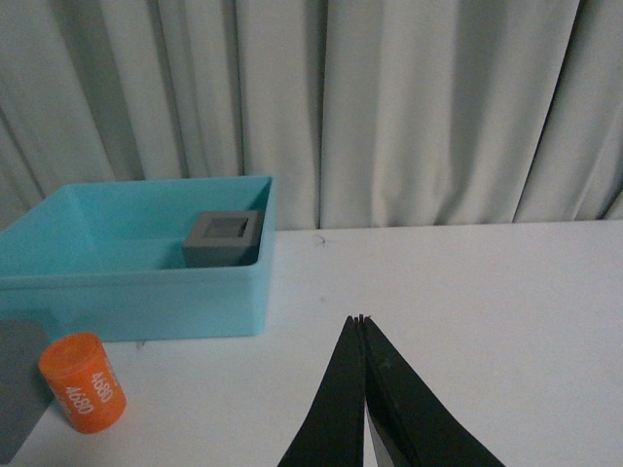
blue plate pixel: not in view
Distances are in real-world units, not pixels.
direct distance pixel (515, 380)–pixel (91, 314): 447 mm
